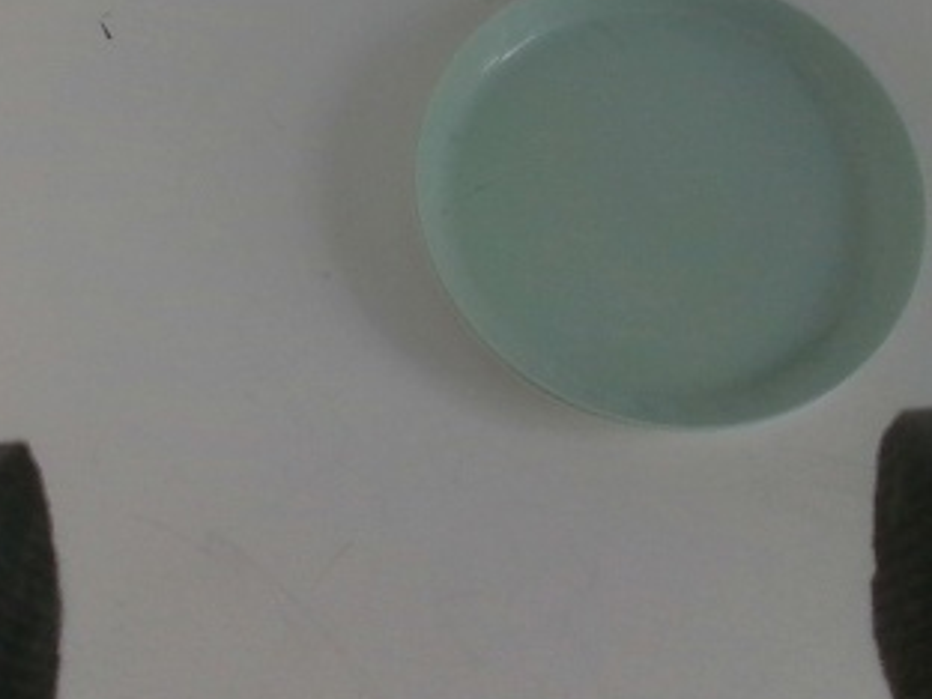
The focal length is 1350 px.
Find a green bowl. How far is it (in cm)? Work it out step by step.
Pixel: (673, 174)
Edge pixels: (419, 197), (921, 197)
Apparent size = 921 - 419 = 502 px
True size ~ 18.7 cm
Distance from the camera = focal length * true size / apparent size = 1350 * 18.7 / 502 = 50.3 cm
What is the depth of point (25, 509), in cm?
11.1
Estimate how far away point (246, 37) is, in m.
0.547
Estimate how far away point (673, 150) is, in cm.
53.4
